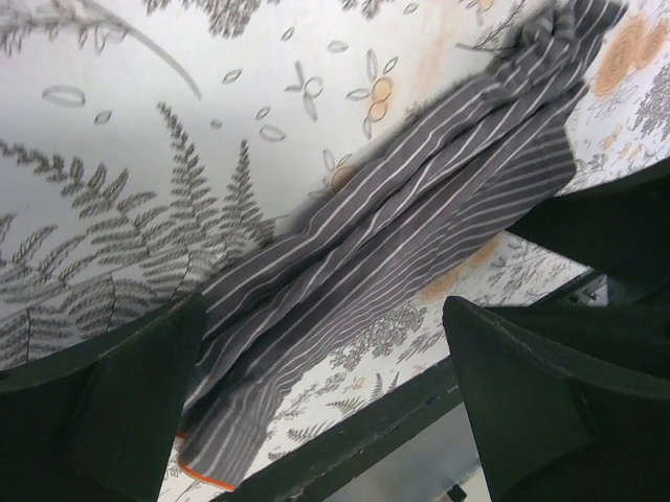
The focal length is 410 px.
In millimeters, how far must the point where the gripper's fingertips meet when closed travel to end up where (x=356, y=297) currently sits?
42

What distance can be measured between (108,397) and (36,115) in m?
0.069

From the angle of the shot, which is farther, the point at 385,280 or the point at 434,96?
the point at 385,280

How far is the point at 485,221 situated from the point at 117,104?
186mm

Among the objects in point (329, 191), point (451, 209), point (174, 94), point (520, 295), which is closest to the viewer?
point (174, 94)

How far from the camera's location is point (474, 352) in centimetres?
12.0

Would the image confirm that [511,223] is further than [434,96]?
Yes

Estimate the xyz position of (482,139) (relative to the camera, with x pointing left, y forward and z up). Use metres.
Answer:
(-0.071, 0.186, 0.053)

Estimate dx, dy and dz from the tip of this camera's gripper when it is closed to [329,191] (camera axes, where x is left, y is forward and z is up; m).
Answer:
(-0.002, 0.018, 0.044)

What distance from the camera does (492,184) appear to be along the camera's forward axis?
21.4 centimetres

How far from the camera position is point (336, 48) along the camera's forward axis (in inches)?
5.30

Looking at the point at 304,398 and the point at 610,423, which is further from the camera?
the point at 304,398

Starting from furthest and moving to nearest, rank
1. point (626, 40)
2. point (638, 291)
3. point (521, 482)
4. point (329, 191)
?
point (626, 40)
point (638, 291)
point (329, 191)
point (521, 482)

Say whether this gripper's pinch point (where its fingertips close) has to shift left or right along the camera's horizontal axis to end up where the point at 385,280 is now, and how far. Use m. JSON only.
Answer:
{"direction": "right", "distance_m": 0.030}

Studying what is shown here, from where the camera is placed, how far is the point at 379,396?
1.029ft

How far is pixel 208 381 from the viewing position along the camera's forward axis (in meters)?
0.165

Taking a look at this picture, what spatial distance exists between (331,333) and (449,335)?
0.066m

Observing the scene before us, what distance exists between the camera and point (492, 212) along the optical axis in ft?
0.736

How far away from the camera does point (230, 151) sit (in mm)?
132

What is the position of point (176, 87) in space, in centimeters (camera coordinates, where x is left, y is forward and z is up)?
(4.1, 11.2, 4.6)

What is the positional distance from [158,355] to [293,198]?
2.98 inches

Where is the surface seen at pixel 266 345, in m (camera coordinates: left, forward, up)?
(0.025, 0.173, -0.038)

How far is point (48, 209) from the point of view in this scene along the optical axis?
0.110 metres

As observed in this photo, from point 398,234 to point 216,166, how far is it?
8.8 cm

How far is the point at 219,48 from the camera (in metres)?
0.113

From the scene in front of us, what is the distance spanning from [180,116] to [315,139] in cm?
5.0

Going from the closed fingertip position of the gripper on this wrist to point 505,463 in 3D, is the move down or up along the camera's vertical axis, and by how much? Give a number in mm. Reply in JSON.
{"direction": "down", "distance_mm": 33}
